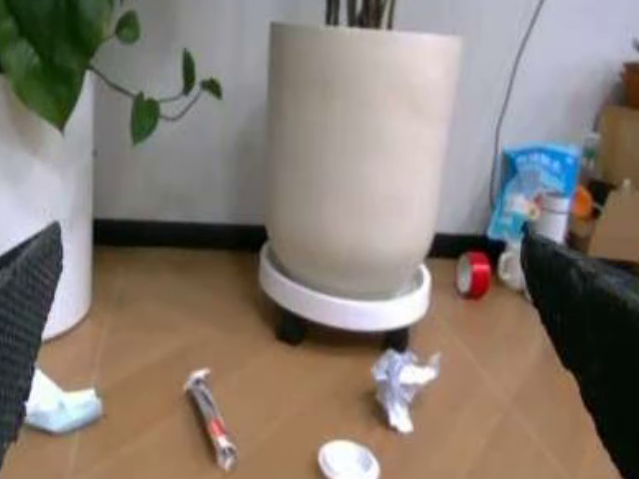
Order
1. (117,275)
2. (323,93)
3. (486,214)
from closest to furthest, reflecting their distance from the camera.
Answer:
1. (323,93)
2. (117,275)
3. (486,214)

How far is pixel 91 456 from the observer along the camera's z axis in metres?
0.801

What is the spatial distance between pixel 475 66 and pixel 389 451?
3.324 feet

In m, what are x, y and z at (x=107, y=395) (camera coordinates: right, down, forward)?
(-0.386, 0.215, 0.931)

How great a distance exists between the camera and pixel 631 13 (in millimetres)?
1722

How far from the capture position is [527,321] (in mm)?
1460

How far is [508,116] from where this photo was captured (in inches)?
67.02

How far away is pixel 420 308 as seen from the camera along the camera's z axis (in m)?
1.217

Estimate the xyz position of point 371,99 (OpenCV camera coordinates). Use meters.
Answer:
(0.094, -0.199, 1.042)

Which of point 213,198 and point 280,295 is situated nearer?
point 280,295

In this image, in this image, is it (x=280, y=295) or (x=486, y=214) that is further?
(x=486, y=214)

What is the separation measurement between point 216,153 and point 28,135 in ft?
2.146

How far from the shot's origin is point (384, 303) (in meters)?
1.164

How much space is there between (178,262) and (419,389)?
734mm

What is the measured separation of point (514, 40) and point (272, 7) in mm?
713

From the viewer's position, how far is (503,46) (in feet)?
5.422

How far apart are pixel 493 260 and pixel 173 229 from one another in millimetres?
975

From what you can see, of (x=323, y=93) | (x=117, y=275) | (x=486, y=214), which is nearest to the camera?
(x=323, y=93)

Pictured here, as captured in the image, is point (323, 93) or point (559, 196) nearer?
point (323, 93)

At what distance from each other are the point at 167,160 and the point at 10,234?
59.3cm

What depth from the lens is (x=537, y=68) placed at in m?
1.690

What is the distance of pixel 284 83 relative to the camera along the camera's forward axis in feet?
3.639

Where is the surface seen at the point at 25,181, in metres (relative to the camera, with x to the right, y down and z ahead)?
(-0.559, -0.083, 0.945)
